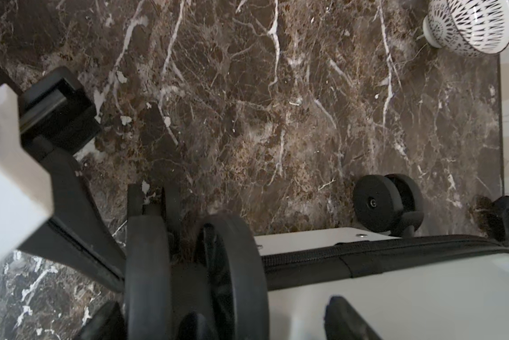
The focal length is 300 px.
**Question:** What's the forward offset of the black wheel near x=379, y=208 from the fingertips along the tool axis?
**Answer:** Roughly 18.7 centimeters ahead of the tips.

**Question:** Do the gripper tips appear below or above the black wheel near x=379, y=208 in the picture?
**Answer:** In the picture, the gripper tips are below the black wheel near x=379, y=208.

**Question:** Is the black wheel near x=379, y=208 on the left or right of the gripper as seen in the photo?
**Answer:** From what I can see, right.

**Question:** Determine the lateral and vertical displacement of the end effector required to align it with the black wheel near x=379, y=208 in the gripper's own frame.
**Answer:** The gripper should go 15.7 centimeters to the right and 10.7 centimeters down.

